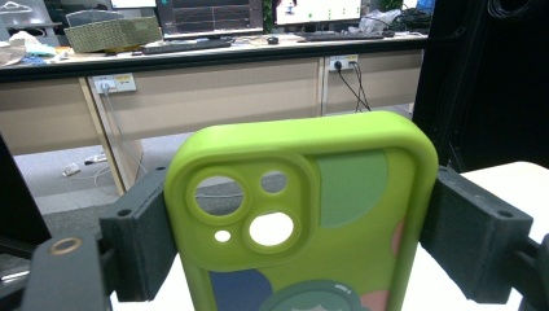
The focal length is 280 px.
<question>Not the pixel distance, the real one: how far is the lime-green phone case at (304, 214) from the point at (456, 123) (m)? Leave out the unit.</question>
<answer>1.53</answer>
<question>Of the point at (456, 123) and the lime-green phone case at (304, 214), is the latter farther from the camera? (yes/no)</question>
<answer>no</answer>
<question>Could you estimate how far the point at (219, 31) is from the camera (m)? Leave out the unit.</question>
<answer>1.72</answer>
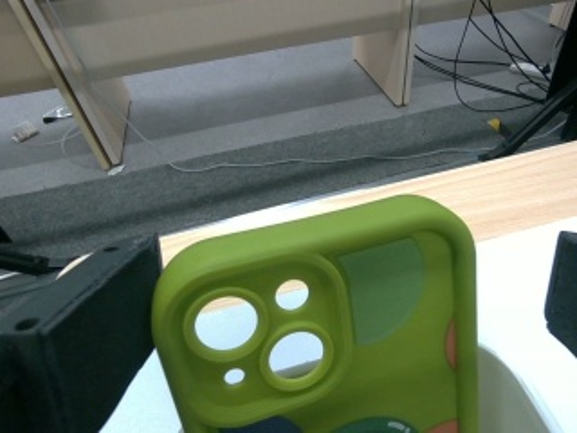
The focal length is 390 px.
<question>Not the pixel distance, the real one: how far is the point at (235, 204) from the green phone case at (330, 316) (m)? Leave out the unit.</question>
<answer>1.29</answer>
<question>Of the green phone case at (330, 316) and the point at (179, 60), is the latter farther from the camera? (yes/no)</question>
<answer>yes</answer>
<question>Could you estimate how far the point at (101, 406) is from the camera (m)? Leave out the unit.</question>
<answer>0.07</answer>
